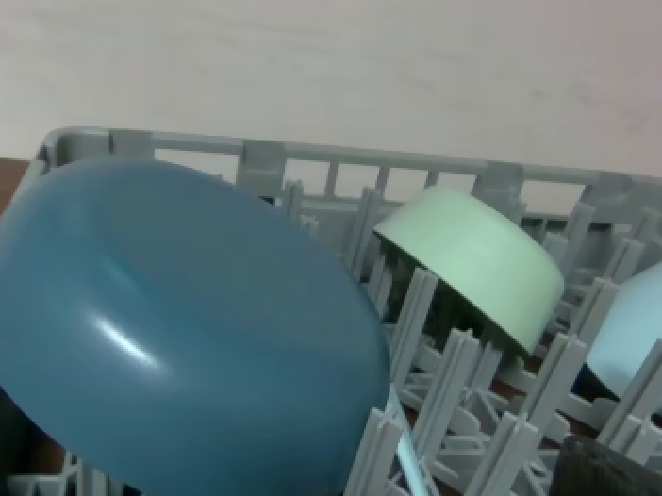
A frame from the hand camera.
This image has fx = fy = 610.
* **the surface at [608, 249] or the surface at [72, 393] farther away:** surface at [608, 249]
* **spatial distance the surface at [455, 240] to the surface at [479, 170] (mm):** 159
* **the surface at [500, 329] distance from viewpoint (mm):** 335
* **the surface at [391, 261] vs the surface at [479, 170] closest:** surface at [391, 261]
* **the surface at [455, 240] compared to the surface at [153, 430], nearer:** surface at [153, 430]
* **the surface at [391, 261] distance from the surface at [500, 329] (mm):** 75
